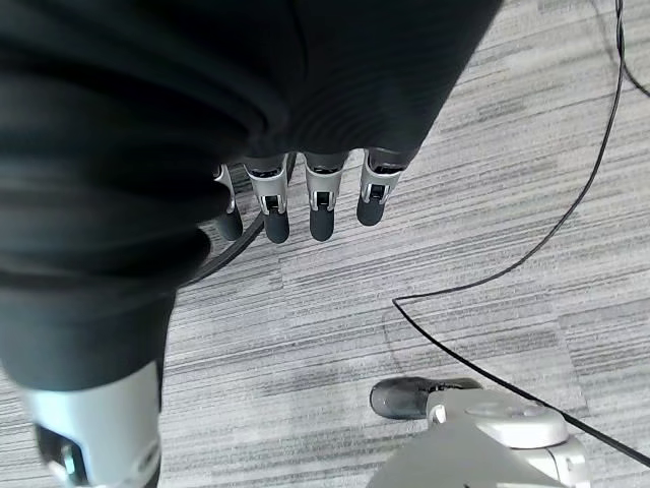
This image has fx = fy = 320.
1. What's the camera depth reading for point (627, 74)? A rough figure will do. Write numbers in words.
fifty-nine centimetres
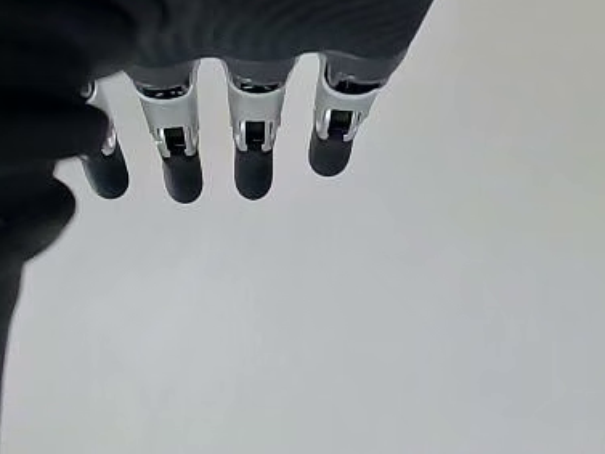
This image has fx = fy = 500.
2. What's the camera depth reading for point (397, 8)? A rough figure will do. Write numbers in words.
nine centimetres
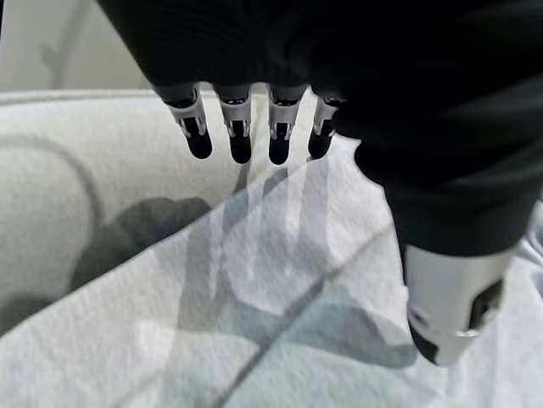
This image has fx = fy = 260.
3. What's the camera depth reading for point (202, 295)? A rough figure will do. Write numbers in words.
fifteen centimetres
